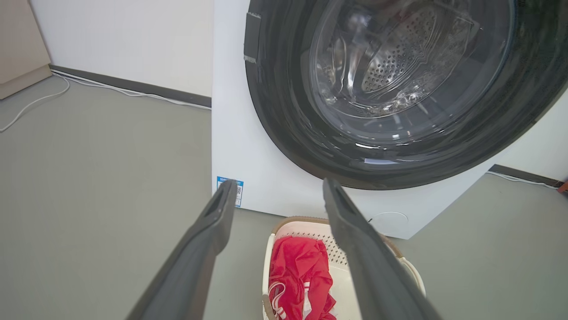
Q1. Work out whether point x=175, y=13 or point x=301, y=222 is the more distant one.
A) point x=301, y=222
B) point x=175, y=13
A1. B) point x=175, y=13

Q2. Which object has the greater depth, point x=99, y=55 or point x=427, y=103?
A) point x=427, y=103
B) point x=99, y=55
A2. B) point x=99, y=55

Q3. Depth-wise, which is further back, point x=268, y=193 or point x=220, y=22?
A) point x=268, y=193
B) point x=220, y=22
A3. A) point x=268, y=193

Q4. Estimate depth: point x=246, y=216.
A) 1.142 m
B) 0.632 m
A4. B) 0.632 m

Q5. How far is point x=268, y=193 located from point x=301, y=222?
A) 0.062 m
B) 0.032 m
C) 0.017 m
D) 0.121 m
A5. D) 0.121 m

